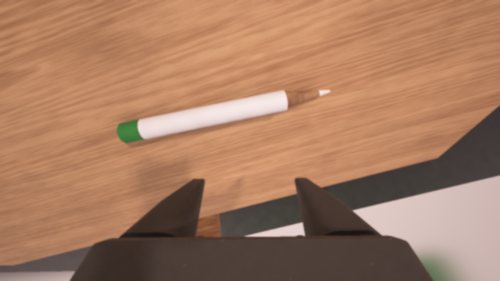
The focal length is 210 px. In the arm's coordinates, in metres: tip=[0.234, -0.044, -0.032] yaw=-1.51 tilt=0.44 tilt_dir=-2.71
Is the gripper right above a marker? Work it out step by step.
Marker: pixel (213, 115)
Where the gripper would land: (237, 113)
Error right in the image ~ -0.016 m
Error up in the image ~ 0.014 m
Image right, in the arm's axes = (cos(yaw), sin(yaw)) = (cos(-1.51), sin(-1.51)) = (0.061, -0.998)
Image up, in the arm's axes = (-sin(yaw), cos(yaw)) = (0.998, 0.061)
Move = error right * image right + error up * image up = -0.016 * (0.061, -0.998) + 0.014 * (0.998, 0.061) = (0.013, 0.017) m
Goal = tip + move = (0.234, -0.044) + (0.013, 0.017) = (0.247, -0.027) m
Distance to move = sqrt(0.013**2 + 0.017**2) = 0.021 m
Lined up (within 0.02 m)? 0.021 >= 0.02, so no
